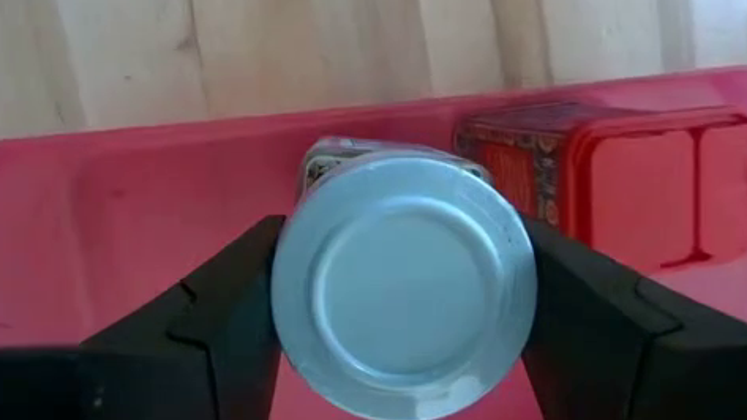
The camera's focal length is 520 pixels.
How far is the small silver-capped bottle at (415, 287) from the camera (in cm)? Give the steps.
Physical span ≈ 4.5 cm
Edge pixels: (273, 259), (535, 311)
Span in the image = √((535 - 273)² + (311 - 259)²) = 267 px
Distance from the camera = focal length · physical span / span in the image = 520 · 4.5 / 267 = 8.8 cm
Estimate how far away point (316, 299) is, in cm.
8.2
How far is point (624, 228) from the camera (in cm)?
14.3
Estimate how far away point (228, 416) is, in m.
0.07
